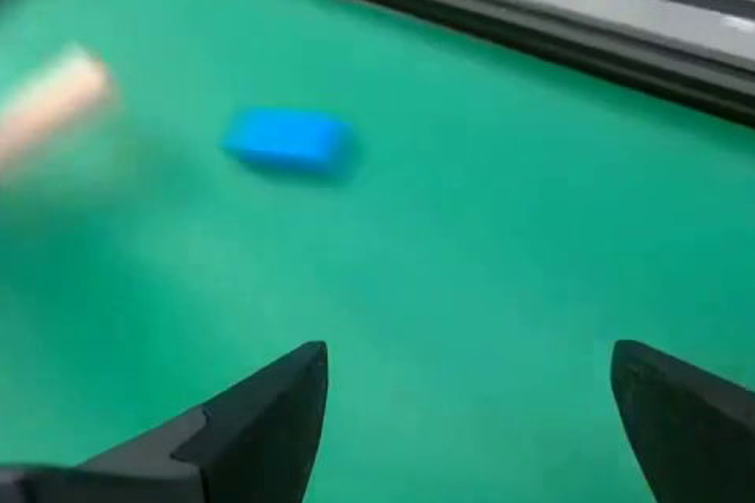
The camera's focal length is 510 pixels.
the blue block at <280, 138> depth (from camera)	282 millimetres.
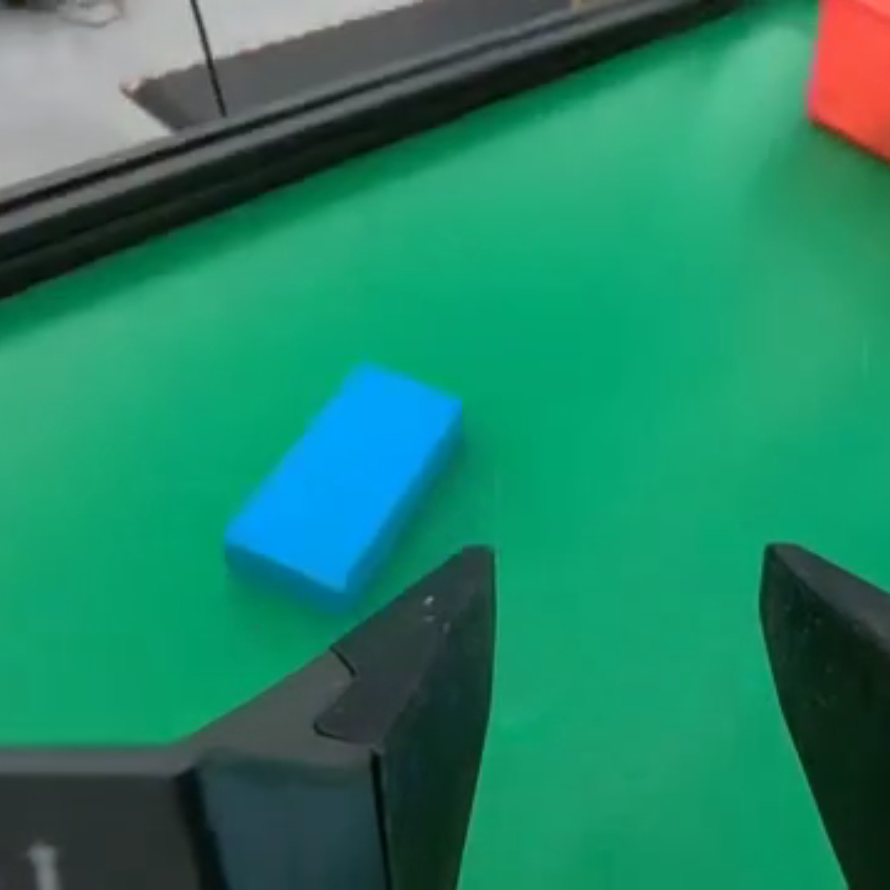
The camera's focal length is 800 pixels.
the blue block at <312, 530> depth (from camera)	173 millimetres.
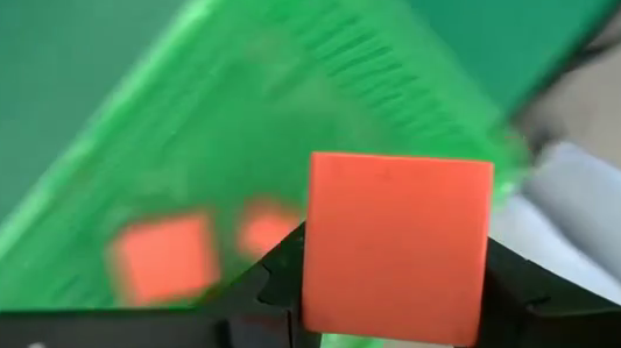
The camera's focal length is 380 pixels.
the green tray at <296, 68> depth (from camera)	158 millimetres.
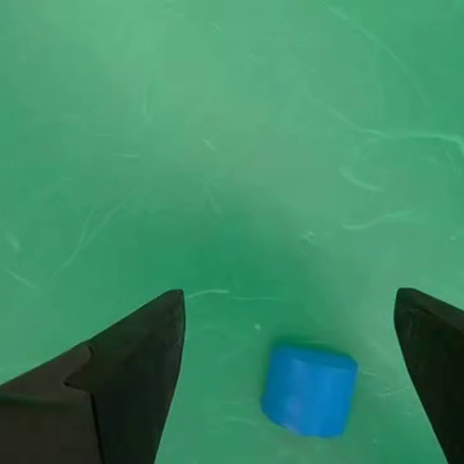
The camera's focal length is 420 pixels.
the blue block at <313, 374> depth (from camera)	165 millimetres.
